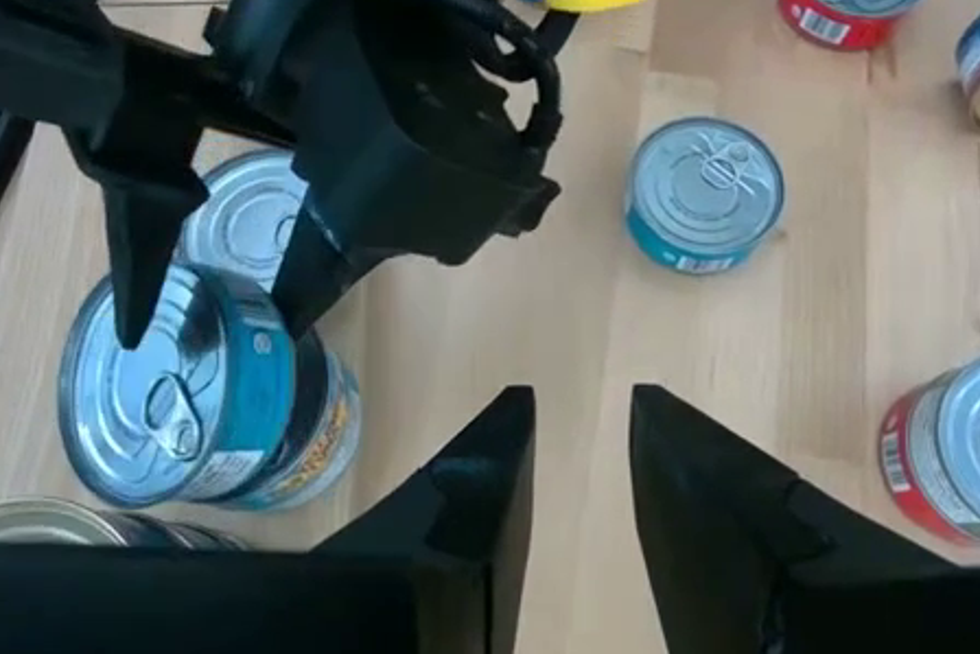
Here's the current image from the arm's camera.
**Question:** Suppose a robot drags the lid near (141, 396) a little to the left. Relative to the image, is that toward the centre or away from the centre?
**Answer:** Away from the centre.

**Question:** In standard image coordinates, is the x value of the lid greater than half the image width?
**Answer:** No.

